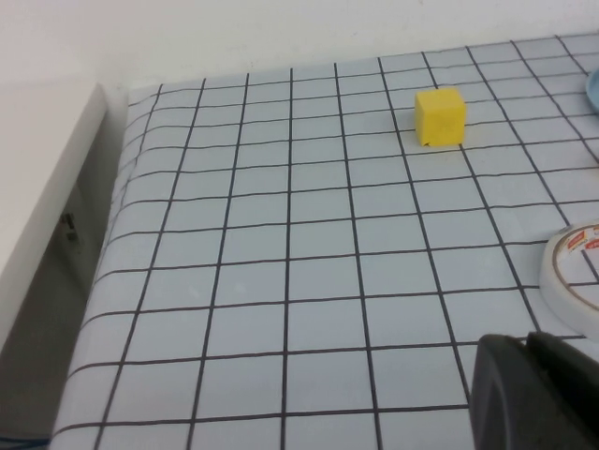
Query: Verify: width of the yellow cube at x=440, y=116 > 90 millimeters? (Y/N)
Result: N
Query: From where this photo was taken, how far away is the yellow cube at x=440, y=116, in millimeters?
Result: about 481 millimeters
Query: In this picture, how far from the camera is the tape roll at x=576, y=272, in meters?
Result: about 0.368 meters
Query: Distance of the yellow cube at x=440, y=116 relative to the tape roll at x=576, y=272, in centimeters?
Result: about 17.7 centimeters
